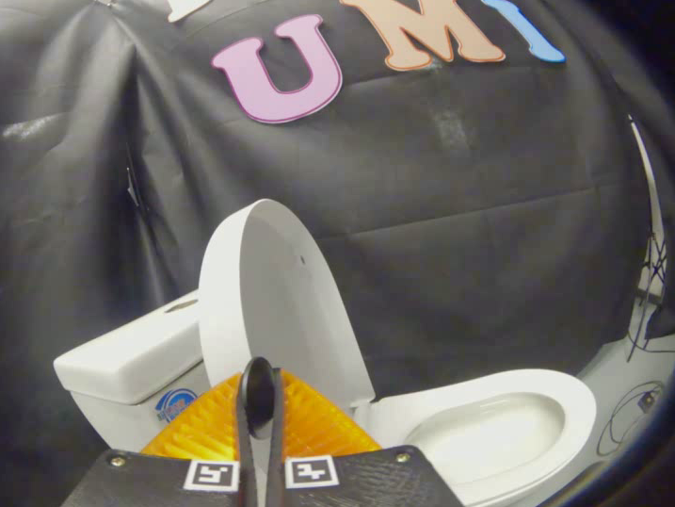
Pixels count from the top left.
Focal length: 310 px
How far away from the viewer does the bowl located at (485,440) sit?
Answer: approximately 362 mm
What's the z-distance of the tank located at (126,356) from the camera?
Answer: approximately 150 mm
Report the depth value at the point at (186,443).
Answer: approximately 72 mm
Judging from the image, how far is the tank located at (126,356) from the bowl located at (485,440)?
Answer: approximately 511 mm
